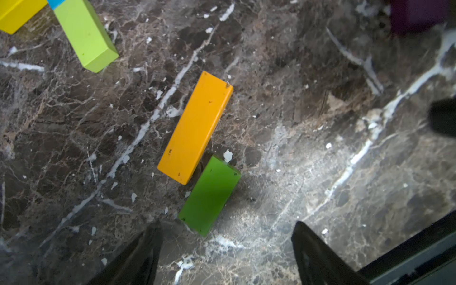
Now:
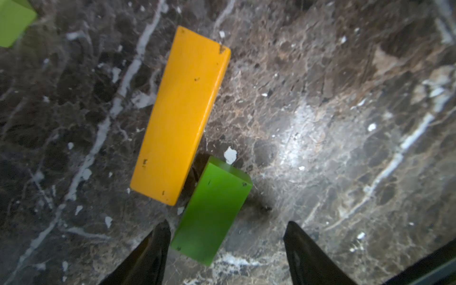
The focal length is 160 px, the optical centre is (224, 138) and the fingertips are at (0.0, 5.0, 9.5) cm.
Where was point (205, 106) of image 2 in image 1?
[213, 118]
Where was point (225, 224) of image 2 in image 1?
[219, 203]
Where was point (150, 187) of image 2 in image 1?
[171, 169]
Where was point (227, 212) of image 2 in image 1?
[221, 194]
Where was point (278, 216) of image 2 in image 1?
[260, 207]
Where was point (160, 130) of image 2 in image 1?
[183, 132]
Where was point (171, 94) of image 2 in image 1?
[193, 109]
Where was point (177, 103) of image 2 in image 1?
[196, 115]
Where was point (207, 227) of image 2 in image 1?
[206, 204]
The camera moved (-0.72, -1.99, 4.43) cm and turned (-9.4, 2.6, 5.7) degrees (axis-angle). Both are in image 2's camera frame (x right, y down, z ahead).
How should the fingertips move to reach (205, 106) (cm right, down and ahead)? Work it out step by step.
In image 1: (213, 118)
Lens distortion: small
With the camera's turn undone = (213, 118) rotated by (9.4, -2.6, -5.7) degrees = (202, 92)
Shift in y = 92 - 106 = -14 px
Pixels from centre = 92 - 138 = -46 px
Depth = (focal length * move down - pixels from centre * move ahead) / shift = (160 * (-1.99) - (-46) * 4.43) / (-14) = (-318.4 - (-203.78)) / (-14) = -114.62 / (-14) = 8.2 cm
Right of the camera = (x - centre x) * depth / focal length = (205 - 224) * 8.2 / 160 = -1.0 cm
Down from the camera = (y - centre y) * depth / focal length = (106 - 138) * 8.2 / 160 = -1.6 cm
From the fingertips = (right, down, depth) - fingertips = (-1.0, -1.6, 8.2) - (0.0, 5.0, 9.5) = (-1.0, -6.6, -1.3) cm
Is that point where the fingertips would close? no
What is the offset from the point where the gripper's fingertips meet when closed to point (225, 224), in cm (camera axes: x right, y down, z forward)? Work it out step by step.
In image 1: (219, 203)
Lens distortion: small
With the camera's turn undone = (219, 203) rotated by (9.4, -2.6, -5.7) degrees = (217, 175)
Shift in y = 175 - 224 = -49 px
Pixels from centre = 175 - 138 = 37 px
Depth = (focal length * move down - pixels from centre * move ahead) / shift = (160 * (-1.99) - 37 * 4.43) / (-49) = (-318.4 - 163.91) / (-49) = -482.31 / (-49) = 9.8 cm
Right of the camera ~ 0.1 cm
Down from the camera ~ 5.0 cm
From the fingertips = (right, down, depth) - fingertips = (0.1, 5.0, 9.8) - (0.0, 5.0, 9.5) = (0.1, 0.0, 0.3) cm
Is that point where the fingertips would close? yes
